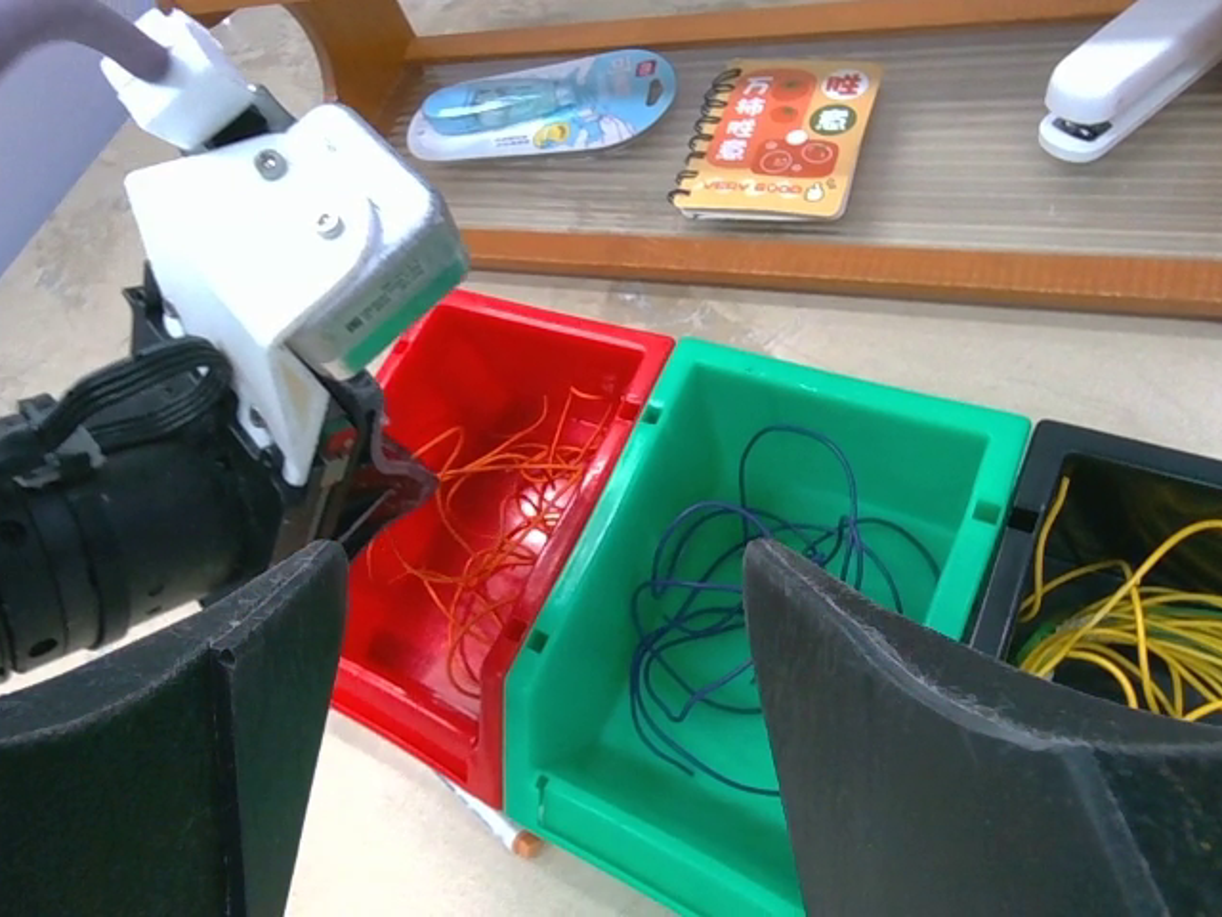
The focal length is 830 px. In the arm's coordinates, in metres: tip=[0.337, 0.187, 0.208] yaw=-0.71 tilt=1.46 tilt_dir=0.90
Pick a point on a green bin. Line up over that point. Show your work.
Green bin: at (686, 835)
Going straight down, the gripper lands at: (729, 772)
Gap right in the picture ≈ -0.012 m
Gap up in the picture ≈ -0.025 m
Picture right, in the arm's axes = (cos(yaw), sin(yaw)) = (cos(-0.71), sin(-0.71)) = (0.758, -0.652)
Picture up, in the arm's axes = (-sin(yaw), cos(yaw)) = (0.652, 0.758)
Move = gap right × picture right + gap up × picture up = -0.012 × (0.758, -0.652) + (-0.025) × (0.652, 0.758) = (-0.025, -0.011) m
Target = tip + move = (0.337, 0.187) + (-0.025, -0.011) = (0.312, 0.176) m
Length of the move = √((-0.025)² + (-0.011)²) = 0.027 m
Lined up to begin with (within 0.02 m)? 0.027 ≥ 0.02, so no
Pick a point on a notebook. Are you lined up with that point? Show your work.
Notebook: at (787, 109)
Going straight down, the gripper lands at: (729, 772)
Gap right in the picture ≈ 0.071 m
Gap up in the picture ≈ 0.306 m
Picture right, in the arm's axes = (cos(yaw), sin(yaw)) = (cos(-0.71), sin(-0.71)) = (0.758, -0.652)
Picture up, in the arm's axes = (-sin(yaw), cos(yaw)) = (0.652, 0.758)
Move = gap right × picture right + gap up × picture up = 0.071 × (0.758, -0.652) + 0.306 × (0.652, 0.758) = (0.253, 0.186) m
Target = tip + move = (0.337, 0.187) + (0.253, 0.186) = (0.590, 0.373) m
Length of the move = √(0.253² + 0.186²) = 0.314 m
Lined up (within 0.02 m)? 0.314 ≥ 0.02, so no
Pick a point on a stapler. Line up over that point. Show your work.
Stapler: at (1163, 42)
Going straight down, the gripper lands at: (729, 772)
Gap right in the picture ≈ 0.210 m
Gap up in the picture ≈ 0.248 m
Picture right, in the arm's axes = (cos(yaw), sin(yaw)) = (cos(-0.71), sin(-0.71)) = (0.758, -0.652)
Picture up, in the arm's axes = (-sin(yaw), cos(yaw)) = (0.652, 0.758)
Move = gap right × picture right + gap up × picture up = 0.210 × (0.758, -0.652) + 0.248 × (0.652, 0.758) = (0.321, 0.051) m
Target = tip + move = (0.337, 0.187) + (0.321, 0.051) = (0.658, 0.238) m
Length of the move = √(0.321² + 0.051²) = 0.325 m
Lined up to begin with (within 0.02 m)? 0.325 ≥ 0.02, so no
